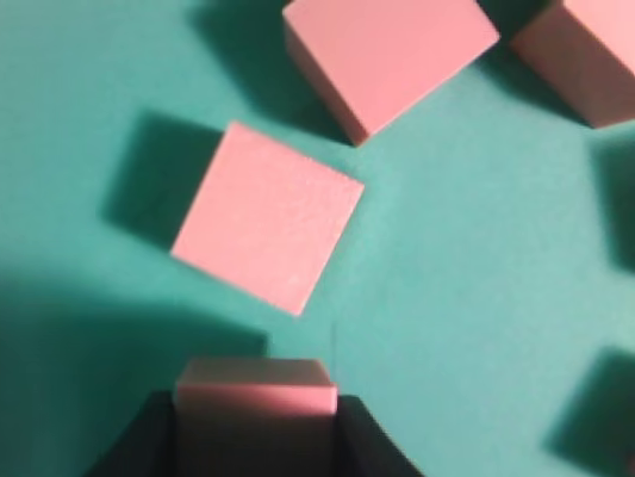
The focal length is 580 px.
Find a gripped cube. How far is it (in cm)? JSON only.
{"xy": [255, 416], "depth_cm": 10.7}
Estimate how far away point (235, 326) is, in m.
0.152
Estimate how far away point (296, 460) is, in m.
0.107
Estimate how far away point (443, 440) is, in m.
0.151
